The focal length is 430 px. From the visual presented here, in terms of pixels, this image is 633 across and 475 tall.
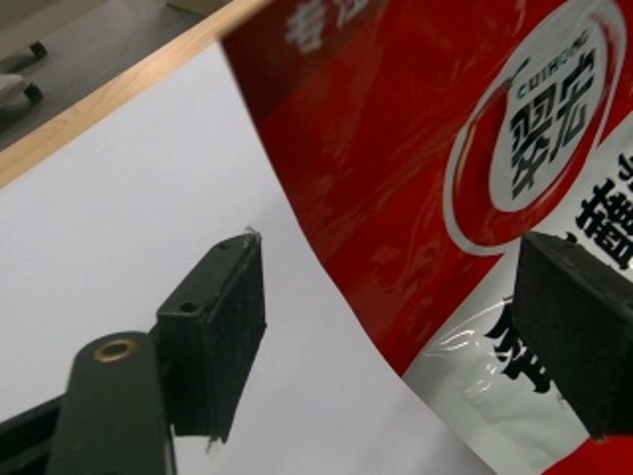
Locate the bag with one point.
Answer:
[479, 149]

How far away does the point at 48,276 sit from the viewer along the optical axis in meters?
0.28

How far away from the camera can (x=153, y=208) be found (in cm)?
29.2

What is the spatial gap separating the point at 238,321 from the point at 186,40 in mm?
459

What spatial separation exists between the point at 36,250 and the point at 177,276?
0.358ft

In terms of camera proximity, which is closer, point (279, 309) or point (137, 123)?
point (279, 309)

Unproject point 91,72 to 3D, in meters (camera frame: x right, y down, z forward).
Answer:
(-0.853, -0.631, 1.678)

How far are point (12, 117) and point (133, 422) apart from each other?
192.0cm

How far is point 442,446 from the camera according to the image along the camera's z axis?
0.17m

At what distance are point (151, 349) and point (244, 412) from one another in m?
0.15

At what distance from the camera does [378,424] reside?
0.18 m

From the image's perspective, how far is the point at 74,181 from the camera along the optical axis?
32.5 centimetres

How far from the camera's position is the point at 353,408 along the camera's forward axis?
190 mm

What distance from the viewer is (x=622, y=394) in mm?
70

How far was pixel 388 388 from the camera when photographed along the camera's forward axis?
0.19 m

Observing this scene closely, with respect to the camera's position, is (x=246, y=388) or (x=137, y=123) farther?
(x=137, y=123)

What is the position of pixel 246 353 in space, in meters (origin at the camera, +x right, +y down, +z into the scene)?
(-0.014, 0.023, 0.086)

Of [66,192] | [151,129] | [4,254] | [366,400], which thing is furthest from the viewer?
[151,129]
